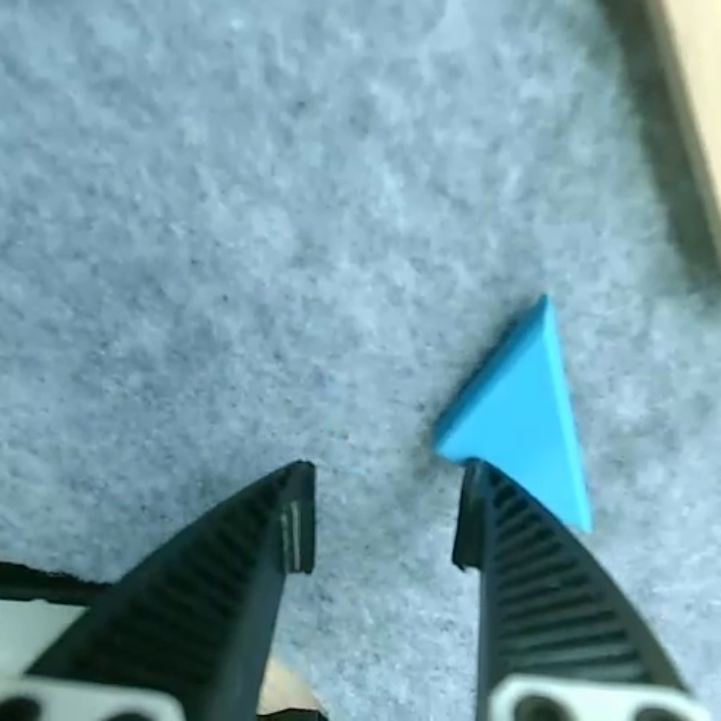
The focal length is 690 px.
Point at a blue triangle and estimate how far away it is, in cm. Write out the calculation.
Position in the image: (511, 421)
Opposite edges: (437, 436), (571, 412)
Size in pixels = sqrt((571 - 437)^2 + (436 - 412)^2) = 136 px
Physical size ≈ 2.4 cm
Distance from the camera = focal length * physical size / size in pixels = 690 * 2.4 / 136 = 12.2 cm
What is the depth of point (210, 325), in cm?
12.0
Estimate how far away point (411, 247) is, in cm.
11.1
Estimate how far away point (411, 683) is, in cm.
16.5
